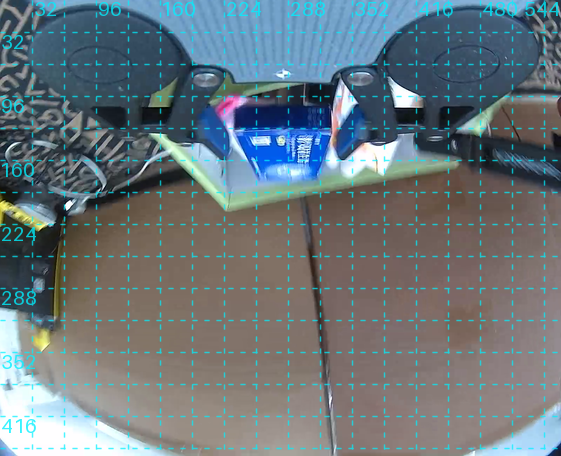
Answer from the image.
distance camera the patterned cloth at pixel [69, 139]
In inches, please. 9.7
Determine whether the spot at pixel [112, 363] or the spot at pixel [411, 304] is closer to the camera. spot at pixel [411, 304]
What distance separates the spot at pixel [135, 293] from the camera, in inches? 12.1
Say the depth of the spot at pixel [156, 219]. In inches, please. 13.0
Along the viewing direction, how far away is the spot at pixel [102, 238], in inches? 13.8
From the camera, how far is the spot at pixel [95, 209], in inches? 14.7
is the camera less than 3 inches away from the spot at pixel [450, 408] Nope.
